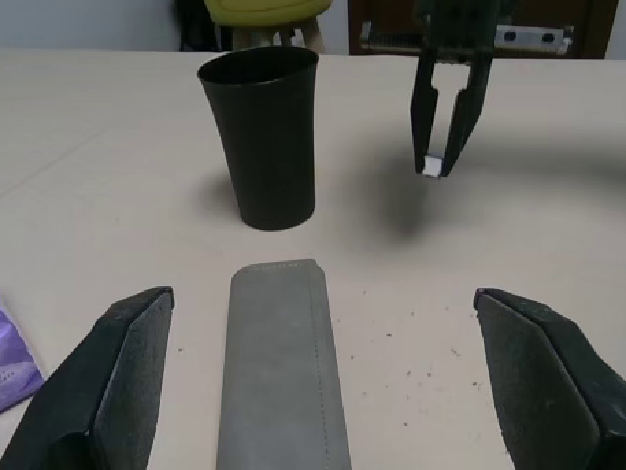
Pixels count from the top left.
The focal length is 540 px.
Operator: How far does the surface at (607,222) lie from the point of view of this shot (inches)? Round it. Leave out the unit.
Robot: 15
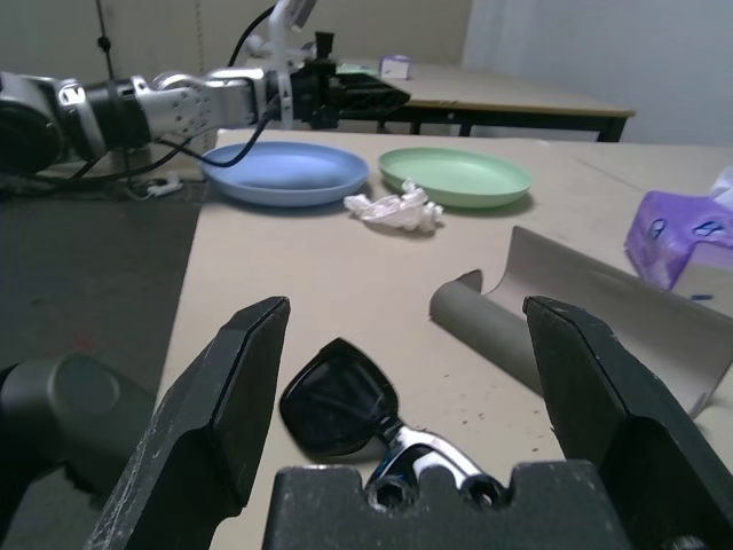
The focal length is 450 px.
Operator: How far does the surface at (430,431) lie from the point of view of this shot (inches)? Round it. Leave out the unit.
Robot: 9
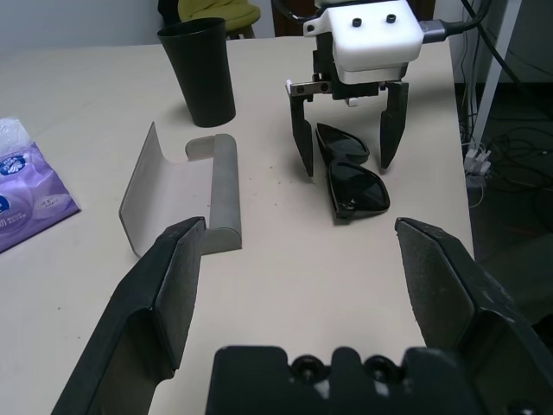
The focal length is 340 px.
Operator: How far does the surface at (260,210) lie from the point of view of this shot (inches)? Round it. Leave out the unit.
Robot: 12
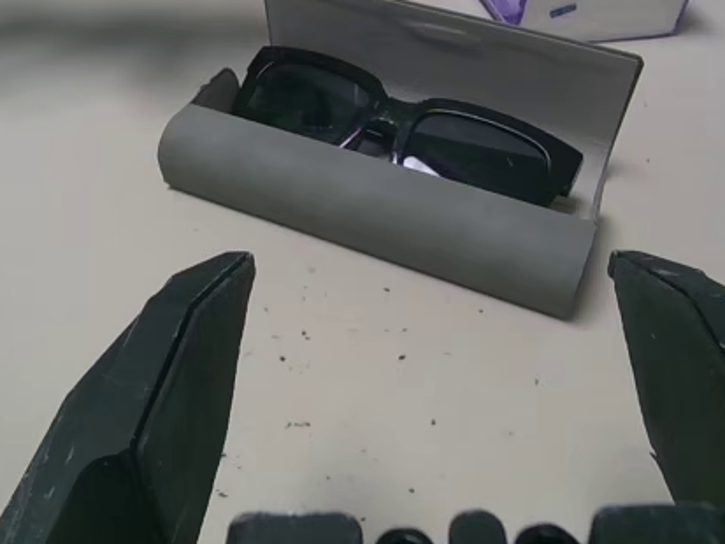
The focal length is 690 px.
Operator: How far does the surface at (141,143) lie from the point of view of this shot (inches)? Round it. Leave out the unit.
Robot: 11
